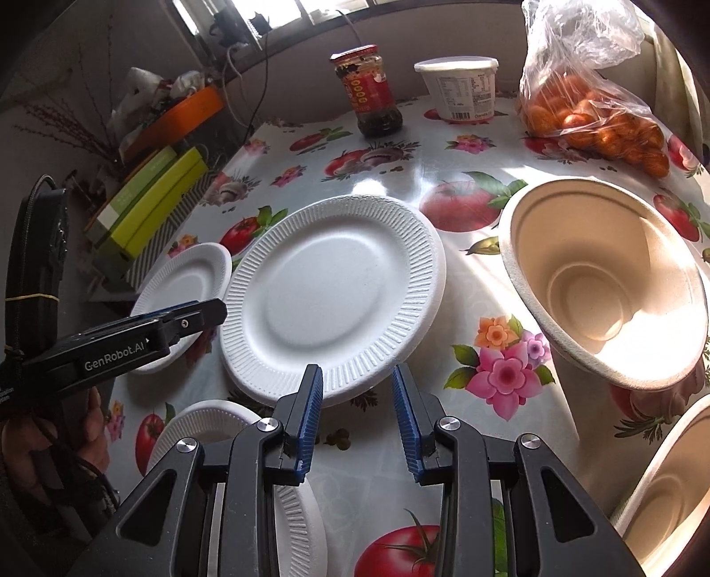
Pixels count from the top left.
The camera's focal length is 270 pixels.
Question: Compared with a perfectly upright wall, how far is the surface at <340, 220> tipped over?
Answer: 66 degrees.

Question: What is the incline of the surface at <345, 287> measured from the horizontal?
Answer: 2 degrees.

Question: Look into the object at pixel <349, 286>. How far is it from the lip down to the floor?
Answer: 1.8 cm.

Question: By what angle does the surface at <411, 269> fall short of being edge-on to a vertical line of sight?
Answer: 61 degrees.

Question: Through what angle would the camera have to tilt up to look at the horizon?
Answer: 48 degrees.

